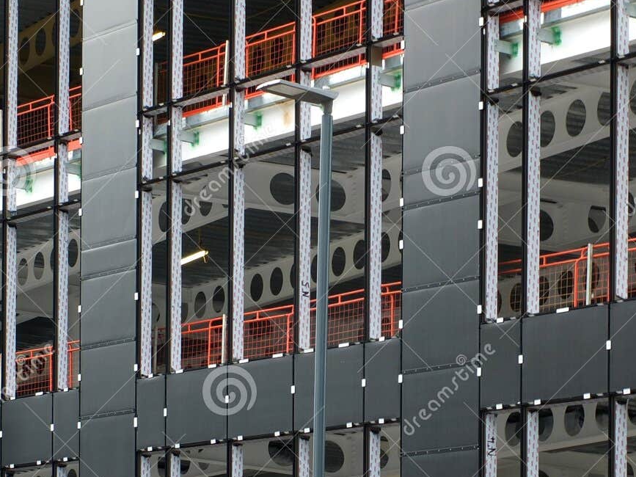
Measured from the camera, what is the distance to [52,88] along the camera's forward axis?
4957 centimetres

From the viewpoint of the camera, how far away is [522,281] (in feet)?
105

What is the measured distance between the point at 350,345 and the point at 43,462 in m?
9.19

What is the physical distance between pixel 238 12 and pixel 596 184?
926 centimetres

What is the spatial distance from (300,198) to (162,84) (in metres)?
5.69

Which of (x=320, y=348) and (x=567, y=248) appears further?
(x=567, y=248)

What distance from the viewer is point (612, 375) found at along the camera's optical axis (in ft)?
99.5

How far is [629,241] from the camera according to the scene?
33.0 m

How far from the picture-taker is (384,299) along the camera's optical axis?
35.8 metres

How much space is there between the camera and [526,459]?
1234 inches

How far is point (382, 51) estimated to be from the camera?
3533 centimetres

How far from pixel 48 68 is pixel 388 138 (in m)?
15.8

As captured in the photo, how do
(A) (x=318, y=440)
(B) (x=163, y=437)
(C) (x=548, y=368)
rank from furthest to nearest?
(B) (x=163, y=437), (C) (x=548, y=368), (A) (x=318, y=440)

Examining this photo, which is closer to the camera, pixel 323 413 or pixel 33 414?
pixel 323 413

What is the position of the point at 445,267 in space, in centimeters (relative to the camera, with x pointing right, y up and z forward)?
(219, -50, 3310)

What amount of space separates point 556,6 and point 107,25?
1179cm

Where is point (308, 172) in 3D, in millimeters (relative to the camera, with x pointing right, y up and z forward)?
(-181, 1248, 36749)

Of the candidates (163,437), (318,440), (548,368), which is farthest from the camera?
(163,437)

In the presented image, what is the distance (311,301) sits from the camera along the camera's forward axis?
37140 millimetres

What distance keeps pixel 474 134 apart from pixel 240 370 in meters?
7.18

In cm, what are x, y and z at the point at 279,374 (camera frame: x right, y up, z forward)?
(-73, -256, 3620)

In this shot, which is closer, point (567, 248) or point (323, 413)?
point (323, 413)

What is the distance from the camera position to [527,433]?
103 feet
